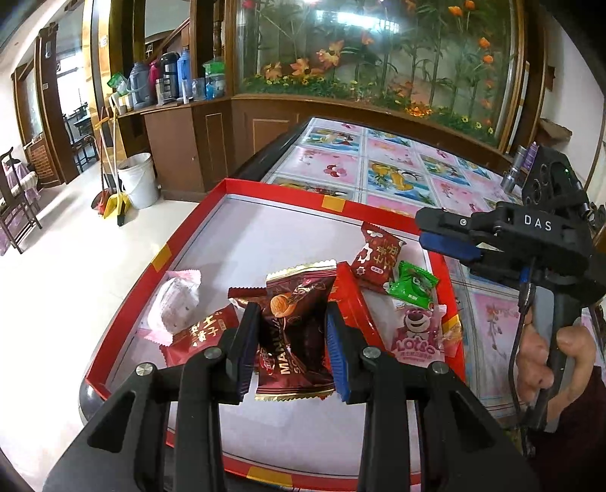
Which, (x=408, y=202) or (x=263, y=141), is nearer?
(x=408, y=202)

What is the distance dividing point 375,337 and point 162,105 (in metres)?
1.647

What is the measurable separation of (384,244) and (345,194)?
0.456 feet

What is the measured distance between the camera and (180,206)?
1.582 meters

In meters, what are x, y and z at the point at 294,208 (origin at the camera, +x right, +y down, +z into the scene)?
(0.004, -0.047, 0.277)

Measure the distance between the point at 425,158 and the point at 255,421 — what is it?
63.4cm

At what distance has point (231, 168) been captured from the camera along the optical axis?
1516mm

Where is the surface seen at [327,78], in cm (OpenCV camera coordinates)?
(21.1, -97.6, 107.4)

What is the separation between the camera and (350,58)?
95.8 cm

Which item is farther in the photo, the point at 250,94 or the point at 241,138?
the point at 241,138

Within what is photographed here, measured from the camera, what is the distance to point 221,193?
27.2 centimetres

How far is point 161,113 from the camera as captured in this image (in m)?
1.139

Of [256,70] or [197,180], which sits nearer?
[256,70]

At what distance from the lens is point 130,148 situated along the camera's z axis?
1474mm

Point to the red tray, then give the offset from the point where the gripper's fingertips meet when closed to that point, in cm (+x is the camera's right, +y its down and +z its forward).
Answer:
(197, 231), offset (-9.9, -5.2, 10.4)

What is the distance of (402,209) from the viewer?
317 mm

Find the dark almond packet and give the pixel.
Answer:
(295,329)

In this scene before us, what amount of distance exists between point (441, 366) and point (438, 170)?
0.544 metres

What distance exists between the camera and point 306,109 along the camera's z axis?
46.12 inches
